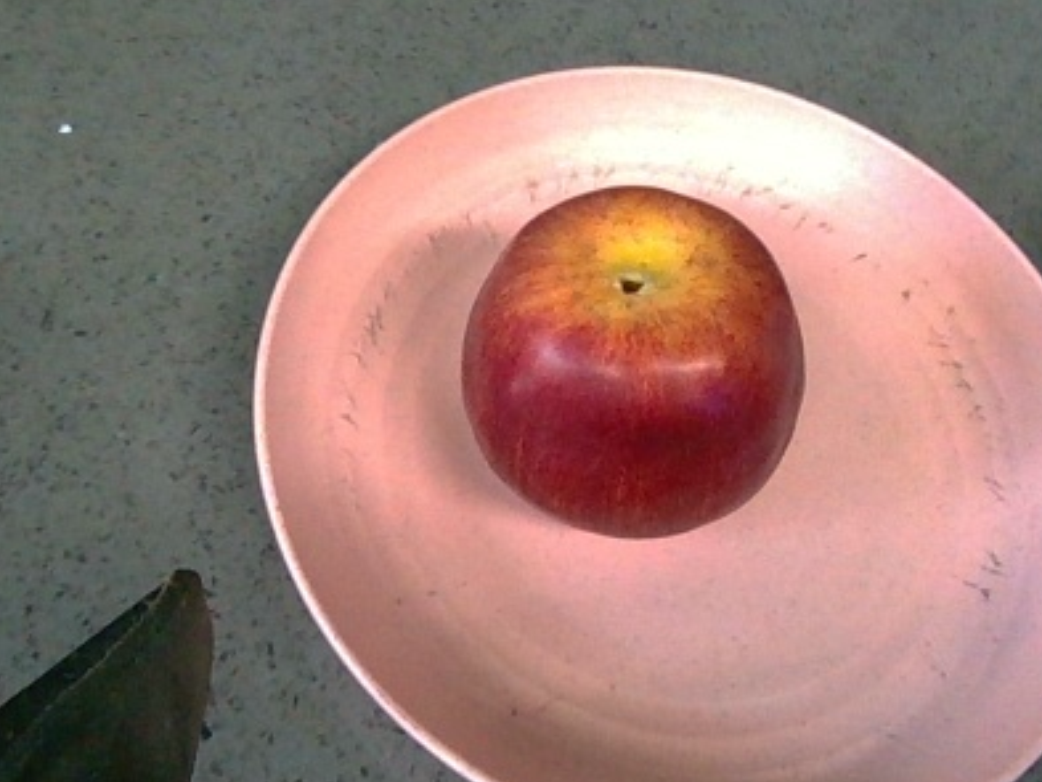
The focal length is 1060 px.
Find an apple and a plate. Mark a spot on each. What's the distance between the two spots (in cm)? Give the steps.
Apple: pixel (629, 398), depth ≈ 21.4 cm
Plate: pixel (849, 642), depth ≈ 25.9 cm
Gap across the image ≈ 8.4 cm
Depth gap = 25.9 − 21.4 = 4.5 cm
Straight-line distance = √(gap across the image² + depth gap²) = √(8.4² + 4.5²) = 9.5 cm
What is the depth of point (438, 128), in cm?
30.0
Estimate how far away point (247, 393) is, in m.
0.277
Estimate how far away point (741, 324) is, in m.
0.221
